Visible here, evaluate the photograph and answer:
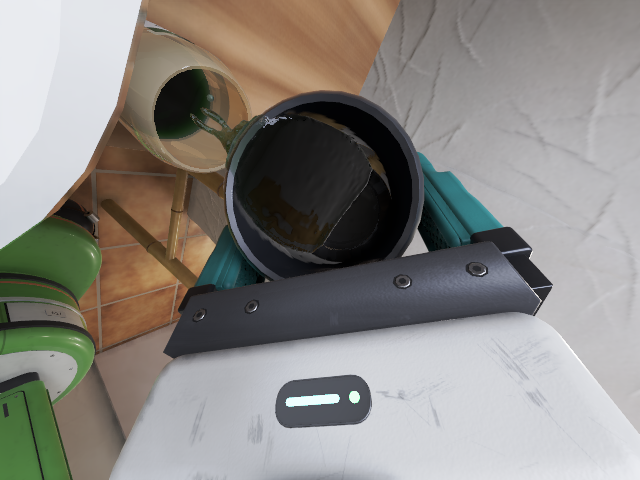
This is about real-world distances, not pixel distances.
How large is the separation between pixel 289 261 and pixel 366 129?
0.078 metres

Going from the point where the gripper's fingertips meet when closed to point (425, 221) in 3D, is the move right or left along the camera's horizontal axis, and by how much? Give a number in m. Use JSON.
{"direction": "right", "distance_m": 0.045}

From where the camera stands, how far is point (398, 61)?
0.501 meters

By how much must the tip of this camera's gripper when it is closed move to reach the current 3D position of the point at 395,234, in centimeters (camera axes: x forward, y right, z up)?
(-1.1, 3.8, -2.6)

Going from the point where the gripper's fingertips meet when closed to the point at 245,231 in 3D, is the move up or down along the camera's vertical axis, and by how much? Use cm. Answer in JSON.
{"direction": "down", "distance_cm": 2.6}

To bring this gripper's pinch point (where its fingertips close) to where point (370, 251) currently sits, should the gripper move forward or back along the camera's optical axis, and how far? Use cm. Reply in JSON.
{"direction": "forward", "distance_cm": 2.7}

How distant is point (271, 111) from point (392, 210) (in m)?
0.114

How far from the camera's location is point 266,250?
11.3cm

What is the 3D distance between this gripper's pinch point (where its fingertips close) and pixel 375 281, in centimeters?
9.7

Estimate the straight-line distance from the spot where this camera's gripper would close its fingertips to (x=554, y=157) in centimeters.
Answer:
46.4

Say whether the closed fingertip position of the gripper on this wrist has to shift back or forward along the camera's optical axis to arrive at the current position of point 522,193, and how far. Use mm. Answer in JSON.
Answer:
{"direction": "forward", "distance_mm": 267}

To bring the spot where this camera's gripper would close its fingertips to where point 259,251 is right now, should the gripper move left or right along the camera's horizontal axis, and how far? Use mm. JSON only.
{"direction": "left", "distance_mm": 35}

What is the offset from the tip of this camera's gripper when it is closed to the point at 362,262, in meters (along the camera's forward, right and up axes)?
(0.006, 0.021, -0.045)

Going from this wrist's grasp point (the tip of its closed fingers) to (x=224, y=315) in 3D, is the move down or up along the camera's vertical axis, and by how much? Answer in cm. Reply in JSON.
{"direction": "down", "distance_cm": 5.2}

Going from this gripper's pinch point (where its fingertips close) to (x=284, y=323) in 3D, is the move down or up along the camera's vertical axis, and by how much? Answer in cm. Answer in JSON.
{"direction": "down", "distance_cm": 5.2}

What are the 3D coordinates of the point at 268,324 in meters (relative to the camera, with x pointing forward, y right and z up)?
(0.062, -0.014, -0.023)

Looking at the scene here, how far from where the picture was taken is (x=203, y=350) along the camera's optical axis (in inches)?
2.51

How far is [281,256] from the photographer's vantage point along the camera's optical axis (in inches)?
5.02

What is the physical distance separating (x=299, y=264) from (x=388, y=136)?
84 mm

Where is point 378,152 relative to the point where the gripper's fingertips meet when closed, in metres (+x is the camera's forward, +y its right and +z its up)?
(-0.018, 0.026, 0.020)
